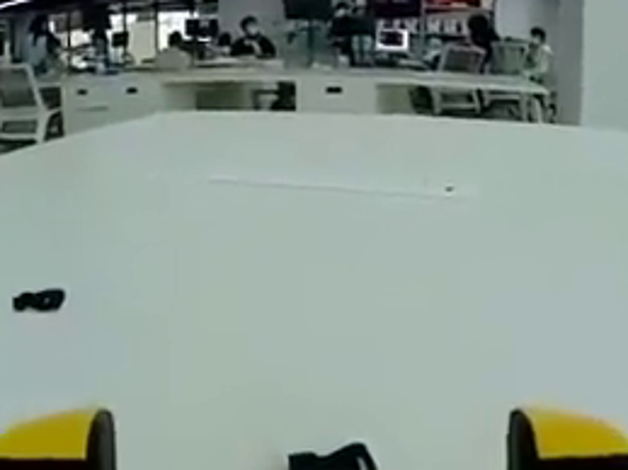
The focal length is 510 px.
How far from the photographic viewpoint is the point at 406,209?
1.603 feet

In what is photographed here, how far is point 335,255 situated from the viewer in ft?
1.25

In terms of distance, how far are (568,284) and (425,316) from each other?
115mm

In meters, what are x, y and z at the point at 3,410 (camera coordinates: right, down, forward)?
(-0.139, 0.082, 0.191)

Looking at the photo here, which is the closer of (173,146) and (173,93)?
(173,146)

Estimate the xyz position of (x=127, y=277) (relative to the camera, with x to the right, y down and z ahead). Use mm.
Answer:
(-128, 30, 336)

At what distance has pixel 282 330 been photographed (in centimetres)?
27.5

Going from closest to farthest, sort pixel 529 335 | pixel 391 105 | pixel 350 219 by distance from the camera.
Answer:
pixel 529 335 → pixel 350 219 → pixel 391 105

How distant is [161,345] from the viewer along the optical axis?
0.845 feet

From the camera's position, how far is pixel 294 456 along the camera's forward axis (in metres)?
0.17

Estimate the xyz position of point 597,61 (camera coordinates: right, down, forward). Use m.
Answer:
(1.788, -1.061, 2.723)

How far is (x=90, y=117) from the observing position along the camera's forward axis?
284.1 cm

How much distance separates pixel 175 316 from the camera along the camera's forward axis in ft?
0.95

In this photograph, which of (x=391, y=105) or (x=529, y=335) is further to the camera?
(x=391, y=105)

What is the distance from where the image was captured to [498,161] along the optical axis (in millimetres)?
710

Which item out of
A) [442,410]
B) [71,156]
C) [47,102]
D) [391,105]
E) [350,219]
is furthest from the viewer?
[47,102]

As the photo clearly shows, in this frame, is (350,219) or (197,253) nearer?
(197,253)

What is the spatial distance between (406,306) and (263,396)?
0.381 ft

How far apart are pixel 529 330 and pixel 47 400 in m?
0.25

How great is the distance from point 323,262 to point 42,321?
0.20 m

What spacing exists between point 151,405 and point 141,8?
571.5 cm

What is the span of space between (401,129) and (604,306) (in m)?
0.70

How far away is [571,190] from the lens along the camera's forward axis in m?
0.57
